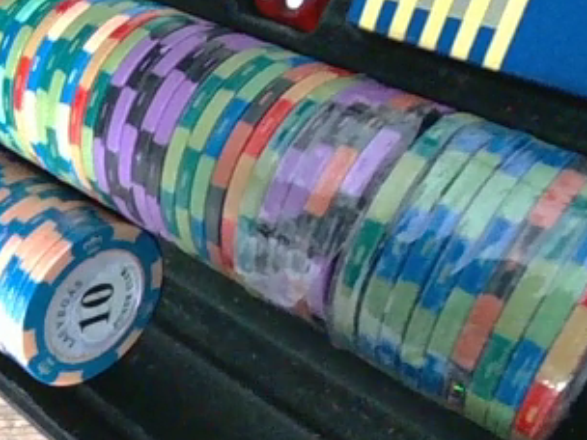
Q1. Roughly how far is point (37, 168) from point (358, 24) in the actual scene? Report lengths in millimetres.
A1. 87

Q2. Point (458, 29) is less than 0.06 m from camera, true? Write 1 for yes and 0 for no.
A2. 0

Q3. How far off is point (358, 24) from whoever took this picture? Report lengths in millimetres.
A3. 124

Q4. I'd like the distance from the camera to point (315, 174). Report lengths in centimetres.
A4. 11.0

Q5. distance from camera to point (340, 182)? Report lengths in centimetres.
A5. 10.8

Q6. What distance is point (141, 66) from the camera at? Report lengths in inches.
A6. 5.1

